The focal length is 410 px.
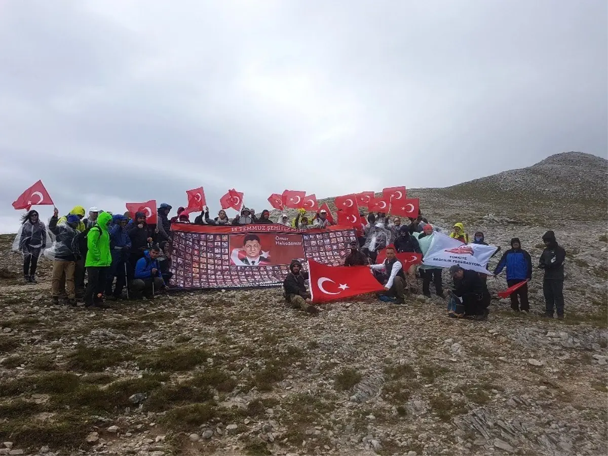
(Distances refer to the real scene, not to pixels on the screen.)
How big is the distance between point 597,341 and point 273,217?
31.6 metres

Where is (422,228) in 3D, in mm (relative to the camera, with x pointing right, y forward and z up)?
(4940, 17094, -32)

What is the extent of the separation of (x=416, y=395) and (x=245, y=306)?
7089mm

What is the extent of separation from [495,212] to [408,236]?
34454 mm

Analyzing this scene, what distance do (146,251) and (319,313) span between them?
6.31 metres

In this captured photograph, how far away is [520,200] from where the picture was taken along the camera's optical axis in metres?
59.5

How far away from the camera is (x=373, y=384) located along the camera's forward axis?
838 cm

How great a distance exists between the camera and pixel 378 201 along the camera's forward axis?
1923 centimetres

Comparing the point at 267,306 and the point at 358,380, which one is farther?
the point at 267,306

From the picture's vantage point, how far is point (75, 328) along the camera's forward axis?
10.3 metres

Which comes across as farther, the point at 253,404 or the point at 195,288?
the point at 195,288

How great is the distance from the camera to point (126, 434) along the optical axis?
250 inches

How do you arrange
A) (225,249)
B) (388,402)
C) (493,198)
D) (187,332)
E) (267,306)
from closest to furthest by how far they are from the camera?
(388,402)
(187,332)
(267,306)
(225,249)
(493,198)

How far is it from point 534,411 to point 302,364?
4.58 m

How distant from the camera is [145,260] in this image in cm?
1395

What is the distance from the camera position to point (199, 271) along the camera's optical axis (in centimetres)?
1645

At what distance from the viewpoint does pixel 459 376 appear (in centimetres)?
873

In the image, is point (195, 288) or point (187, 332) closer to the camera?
point (187, 332)

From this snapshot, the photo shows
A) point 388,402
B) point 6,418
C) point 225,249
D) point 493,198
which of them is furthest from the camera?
point 493,198

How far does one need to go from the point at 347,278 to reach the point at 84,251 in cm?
849

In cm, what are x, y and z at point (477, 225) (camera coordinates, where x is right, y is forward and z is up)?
(1468, 3478, 19)

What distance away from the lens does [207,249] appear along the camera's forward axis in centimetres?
1730

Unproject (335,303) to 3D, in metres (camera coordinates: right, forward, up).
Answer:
(1.04, 13.68, -2.50)
